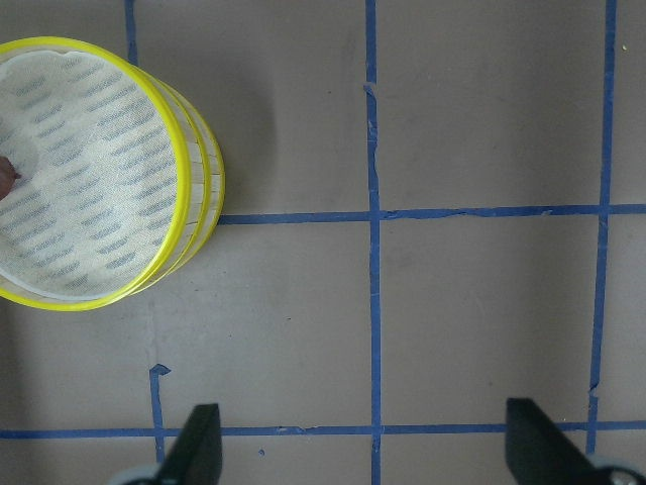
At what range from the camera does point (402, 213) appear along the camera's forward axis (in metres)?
0.489

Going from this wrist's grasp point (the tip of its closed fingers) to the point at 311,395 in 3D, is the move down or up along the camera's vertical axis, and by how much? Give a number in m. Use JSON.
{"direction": "down", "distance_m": 0.111}

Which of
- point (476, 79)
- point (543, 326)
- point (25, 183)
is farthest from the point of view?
point (543, 326)

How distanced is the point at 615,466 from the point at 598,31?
1.517ft

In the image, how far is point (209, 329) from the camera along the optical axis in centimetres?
51.2

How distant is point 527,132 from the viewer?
0.473m

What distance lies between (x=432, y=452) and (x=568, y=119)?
38.1cm

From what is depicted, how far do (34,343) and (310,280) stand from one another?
0.316 m

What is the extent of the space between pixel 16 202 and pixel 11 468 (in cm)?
34.0

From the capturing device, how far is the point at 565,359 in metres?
0.504

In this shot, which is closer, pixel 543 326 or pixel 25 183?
pixel 25 183

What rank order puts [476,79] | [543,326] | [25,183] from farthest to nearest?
[543,326], [476,79], [25,183]

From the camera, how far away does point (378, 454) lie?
1.720 feet

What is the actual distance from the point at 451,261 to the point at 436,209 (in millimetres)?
57

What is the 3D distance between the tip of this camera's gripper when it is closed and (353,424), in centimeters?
38.9

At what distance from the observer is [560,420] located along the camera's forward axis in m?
0.513

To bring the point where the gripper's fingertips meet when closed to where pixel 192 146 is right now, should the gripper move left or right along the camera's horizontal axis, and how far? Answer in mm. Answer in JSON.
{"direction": "left", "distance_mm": 124}

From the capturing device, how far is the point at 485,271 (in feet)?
1.620

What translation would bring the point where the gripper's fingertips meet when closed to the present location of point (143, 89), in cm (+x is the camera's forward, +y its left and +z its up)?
(19.7, 15.0, 17.4)

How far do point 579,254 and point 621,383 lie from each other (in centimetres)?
15.2

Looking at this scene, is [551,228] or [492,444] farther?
[492,444]

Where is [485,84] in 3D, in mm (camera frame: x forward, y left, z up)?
(468, -160, 158)

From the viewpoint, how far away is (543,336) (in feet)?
1.645

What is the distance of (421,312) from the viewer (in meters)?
0.502

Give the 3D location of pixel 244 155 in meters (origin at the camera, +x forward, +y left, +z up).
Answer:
(0.485, 0.083, 0.090)

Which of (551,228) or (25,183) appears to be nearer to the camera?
(25,183)

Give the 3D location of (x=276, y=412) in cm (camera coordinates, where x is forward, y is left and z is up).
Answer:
(52.2, 5.4, -18.9)
